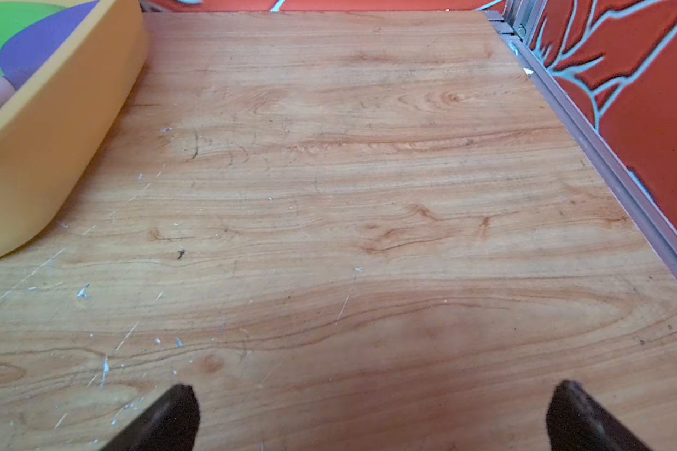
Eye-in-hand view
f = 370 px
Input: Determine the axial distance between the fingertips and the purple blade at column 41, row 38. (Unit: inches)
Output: roughly 7.9 inches
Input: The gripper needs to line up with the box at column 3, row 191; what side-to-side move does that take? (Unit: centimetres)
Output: 17.7 centimetres left
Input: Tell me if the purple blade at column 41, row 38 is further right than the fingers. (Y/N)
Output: N
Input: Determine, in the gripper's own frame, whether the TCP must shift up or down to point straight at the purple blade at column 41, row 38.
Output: up
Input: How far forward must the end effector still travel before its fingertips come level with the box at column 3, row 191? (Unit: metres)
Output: roughly 0.092 metres
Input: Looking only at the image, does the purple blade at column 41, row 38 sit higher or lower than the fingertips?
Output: higher
